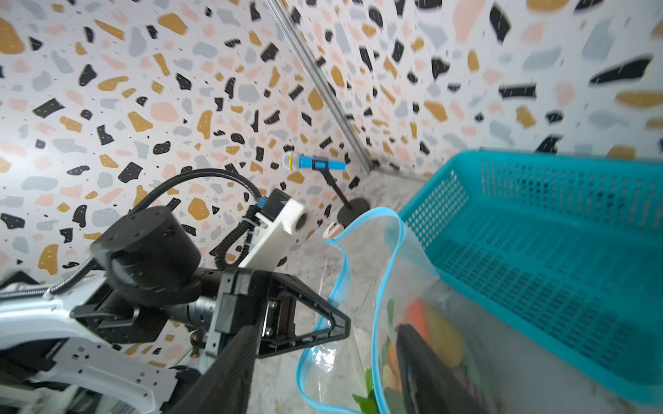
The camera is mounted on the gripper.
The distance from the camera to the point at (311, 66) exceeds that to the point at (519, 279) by 362 millimeters.
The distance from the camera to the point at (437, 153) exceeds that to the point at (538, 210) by 187 millimeters.
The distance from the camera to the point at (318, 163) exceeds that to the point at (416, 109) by 87 millimeters.
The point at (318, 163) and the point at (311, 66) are 316 millimeters apart.
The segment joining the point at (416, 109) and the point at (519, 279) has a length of 388 millimeters.
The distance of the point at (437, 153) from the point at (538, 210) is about 250 millimeters.
